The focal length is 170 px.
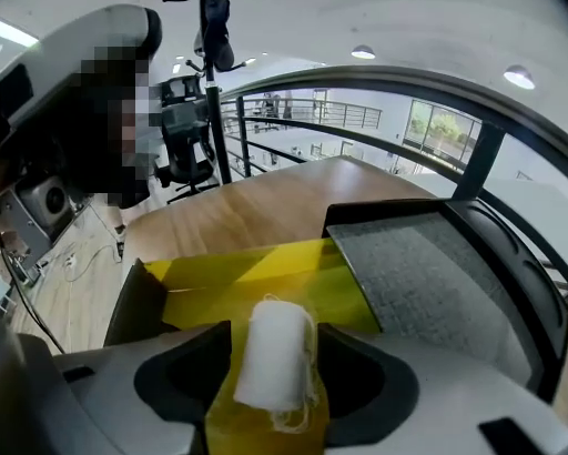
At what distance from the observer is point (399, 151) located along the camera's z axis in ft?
1.74

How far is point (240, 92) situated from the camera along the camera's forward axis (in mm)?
1112

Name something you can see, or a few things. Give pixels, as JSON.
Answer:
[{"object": "yellow box", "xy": [243, 275]}, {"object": "small white roll", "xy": [273, 362]}, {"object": "grey textured panel", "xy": [423, 277]}]

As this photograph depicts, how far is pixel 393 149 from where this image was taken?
1.797 ft

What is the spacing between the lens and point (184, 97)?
3.597 ft

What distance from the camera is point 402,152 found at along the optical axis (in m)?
0.52
